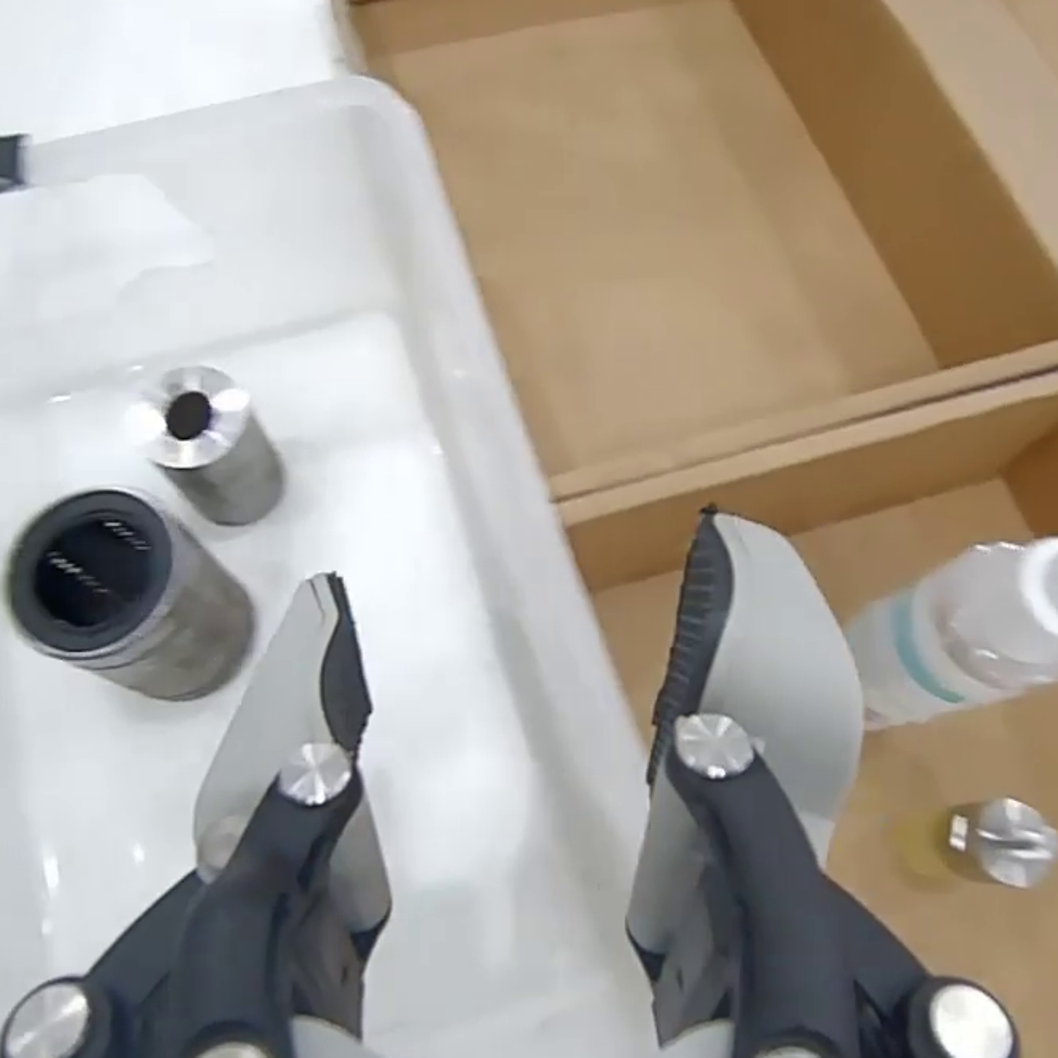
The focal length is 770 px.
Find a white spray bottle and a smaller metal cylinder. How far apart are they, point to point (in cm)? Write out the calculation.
White spray bottle: pixel (1009, 622), depth ≈ 17.5 cm
Smaller metal cylinder: pixel (210, 438), depth ≈ 24.5 cm
Difference across the image ≈ 22.4 cm
Depth difference = 24.5 − 17.5 = 7.0 cm
Straight-line distance = √(difference across the image² + depth difference²) = √(22.4² + 7.0²) = 23.5 cm
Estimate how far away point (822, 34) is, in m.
0.335
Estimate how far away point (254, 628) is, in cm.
27.7
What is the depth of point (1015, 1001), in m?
0.246
